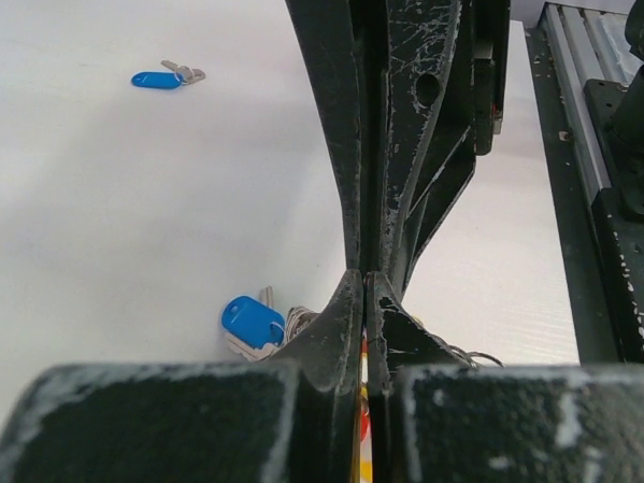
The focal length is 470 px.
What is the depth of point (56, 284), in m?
0.277
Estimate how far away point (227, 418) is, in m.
0.031
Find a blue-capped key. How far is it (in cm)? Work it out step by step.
Pixel: (253, 324)
Endpoints: (238, 352), (264, 306)
Size in the image = √((264 - 238)² + (352 - 306)²) = 53 px
Physical size ≈ 2.8 cm
Depth = focal length × physical size / size in the image = 470 × 2.8 / 53 = 24.8 cm
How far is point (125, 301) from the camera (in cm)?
27.2
